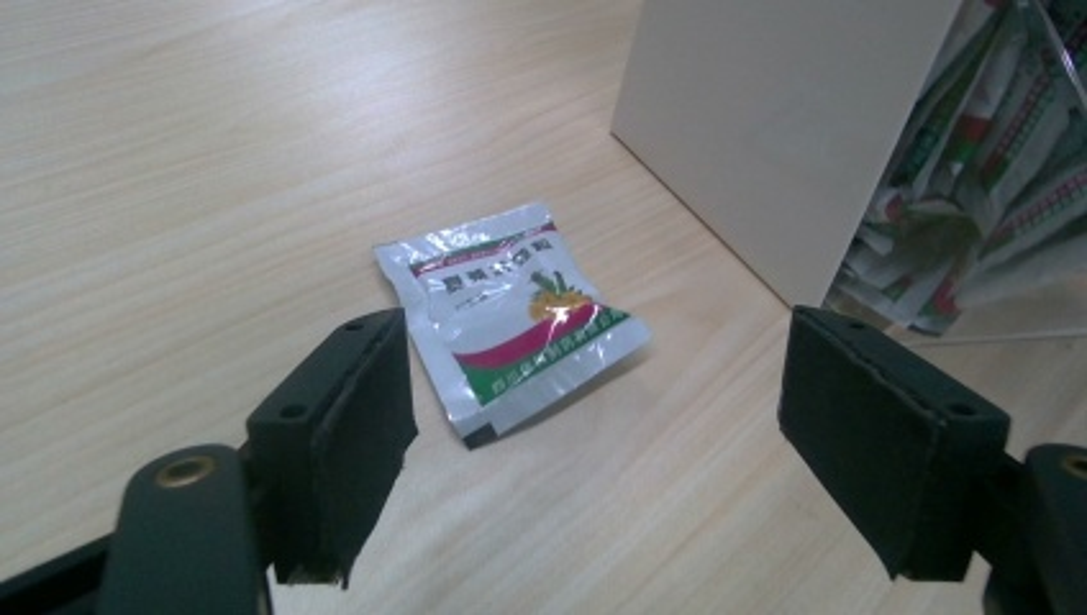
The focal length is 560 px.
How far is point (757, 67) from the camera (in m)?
0.179
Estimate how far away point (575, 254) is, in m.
0.215
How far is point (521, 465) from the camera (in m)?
0.168
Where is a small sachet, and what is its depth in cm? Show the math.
Position in the image: (514, 316)
Edge pixels: (419, 350), (585, 277)
Apparent span = √((585 - 419)² + (350 - 277)²) = 181 px
Actual span ≈ 6.5 cm
Depth = focal length × actual span / apparent span = 560 × 6.5 / 181 = 20.1 cm
